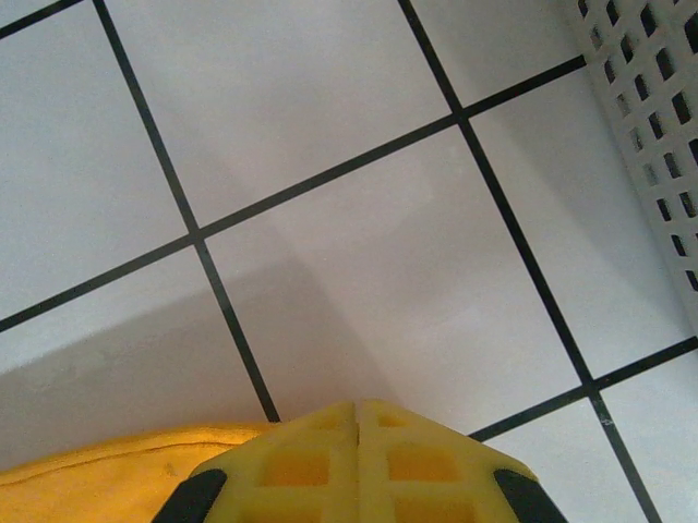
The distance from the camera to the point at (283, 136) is 0.150 metres.
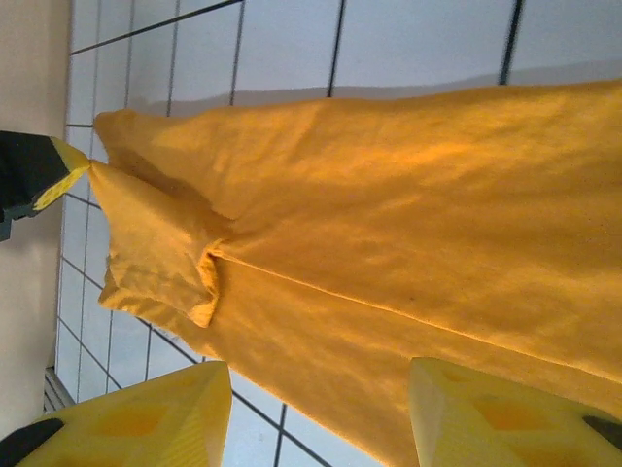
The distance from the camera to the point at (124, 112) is 0.365 metres.
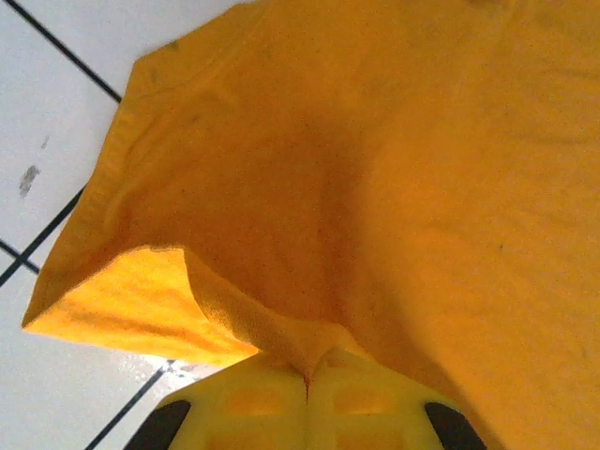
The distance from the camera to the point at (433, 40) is 0.217 metres.
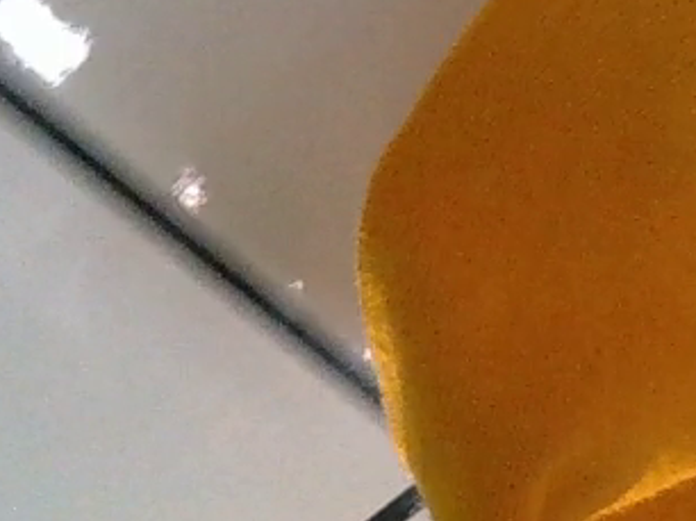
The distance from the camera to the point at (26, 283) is 0.112 metres.
